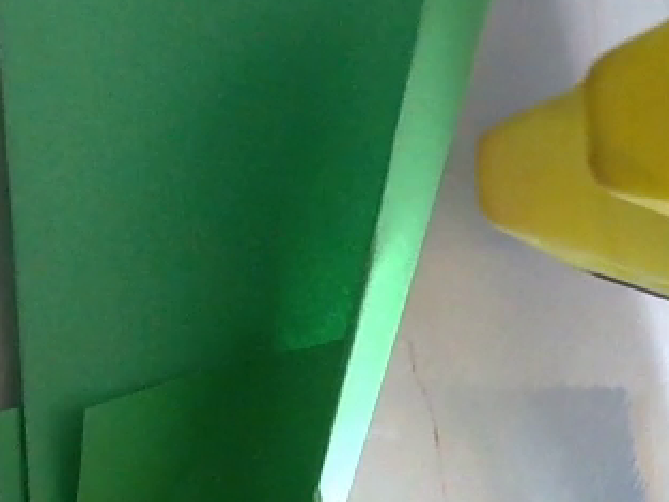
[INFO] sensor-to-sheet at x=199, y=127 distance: 9.4 centimeters.
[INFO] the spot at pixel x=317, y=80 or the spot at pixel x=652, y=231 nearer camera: The spot at pixel x=317, y=80.
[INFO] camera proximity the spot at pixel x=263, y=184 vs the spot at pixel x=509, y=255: The spot at pixel x=263, y=184.
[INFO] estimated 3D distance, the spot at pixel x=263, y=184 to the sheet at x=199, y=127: 1.2 centimeters.
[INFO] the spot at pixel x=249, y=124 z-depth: 10.1 centimeters.
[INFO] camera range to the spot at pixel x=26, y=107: 8.0 centimeters.
